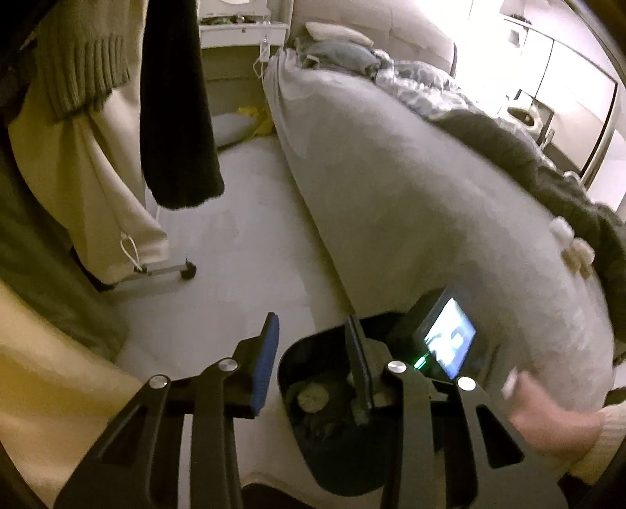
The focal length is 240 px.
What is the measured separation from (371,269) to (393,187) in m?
0.15

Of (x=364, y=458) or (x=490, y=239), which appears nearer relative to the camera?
(x=490, y=239)

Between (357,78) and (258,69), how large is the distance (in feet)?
2.33

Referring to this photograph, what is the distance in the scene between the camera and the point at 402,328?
0.515 ft

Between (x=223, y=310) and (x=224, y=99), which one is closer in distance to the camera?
(x=223, y=310)

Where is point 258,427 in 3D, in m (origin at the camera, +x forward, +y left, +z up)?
(0.411, 0.111, -0.358)

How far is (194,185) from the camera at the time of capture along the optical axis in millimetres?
363

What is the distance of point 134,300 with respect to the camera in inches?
20.68

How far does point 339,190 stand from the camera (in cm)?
53.1

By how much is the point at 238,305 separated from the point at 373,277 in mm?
344

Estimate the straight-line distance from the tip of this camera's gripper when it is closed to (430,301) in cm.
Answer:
10.6

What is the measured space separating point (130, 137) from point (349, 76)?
87.6cm

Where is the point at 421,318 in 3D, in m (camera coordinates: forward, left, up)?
(0.154, -0.079, -0.042)

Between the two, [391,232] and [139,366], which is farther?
[139,366]

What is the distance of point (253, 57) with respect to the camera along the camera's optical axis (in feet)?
3.39

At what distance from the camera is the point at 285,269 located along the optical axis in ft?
2.20

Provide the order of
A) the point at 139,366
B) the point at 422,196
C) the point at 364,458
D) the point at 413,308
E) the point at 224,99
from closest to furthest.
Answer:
the point at 413,308, the point at 422,196, the point at 364,458, the point at 139,366, the point at 224,99

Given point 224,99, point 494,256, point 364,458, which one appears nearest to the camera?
point 494,256

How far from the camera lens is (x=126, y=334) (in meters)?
0.45

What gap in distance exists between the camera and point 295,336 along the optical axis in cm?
55.5

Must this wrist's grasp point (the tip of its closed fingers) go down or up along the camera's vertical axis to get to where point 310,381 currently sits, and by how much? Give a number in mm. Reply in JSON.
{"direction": "down", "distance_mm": 225}

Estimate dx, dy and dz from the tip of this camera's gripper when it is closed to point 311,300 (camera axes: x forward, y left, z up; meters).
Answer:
(0.489, -0.001, -0.075)

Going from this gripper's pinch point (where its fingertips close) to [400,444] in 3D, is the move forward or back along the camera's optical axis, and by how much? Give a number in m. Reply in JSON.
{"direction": "back", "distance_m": 0.088}

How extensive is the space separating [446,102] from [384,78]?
35.7 cm

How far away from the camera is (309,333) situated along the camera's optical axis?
0.56 metres

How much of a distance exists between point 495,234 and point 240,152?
1.09 metres

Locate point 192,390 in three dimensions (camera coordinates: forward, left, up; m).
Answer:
(0.064, 0.040, -0.044)
